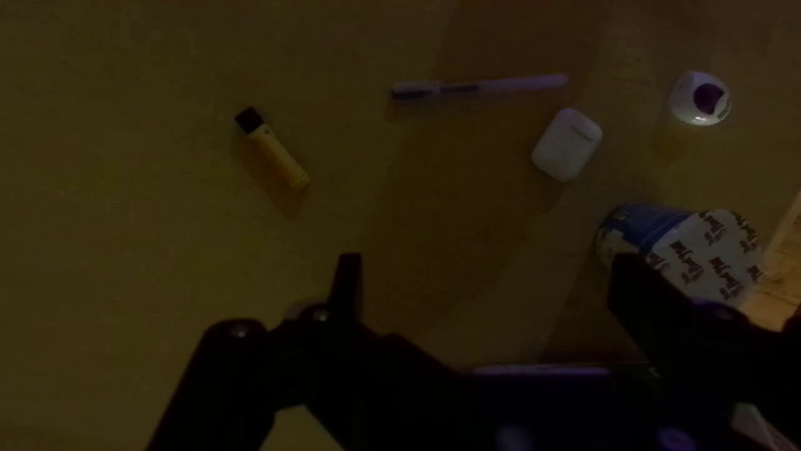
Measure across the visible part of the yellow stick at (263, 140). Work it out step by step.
Physical size ≈ 6.8 cm
Endpoints: (241, 112), (302, 188)
Apparent size = sqrt((302 - 241)^2 + (188 - 112)^2) = 97 px
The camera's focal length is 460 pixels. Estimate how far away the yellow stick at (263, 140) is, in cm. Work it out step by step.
Depth = focal length * physical size / apparent size = 460 * 6.8 / 97 = 32.2 cm
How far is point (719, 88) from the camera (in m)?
0.365
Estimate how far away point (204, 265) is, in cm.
36.5
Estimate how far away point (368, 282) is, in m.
0.391
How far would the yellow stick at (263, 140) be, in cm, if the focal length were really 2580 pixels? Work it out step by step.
Depth = focal length * physical size / apparent size = 2580 * 6.8 / 97 = 180.9 cm
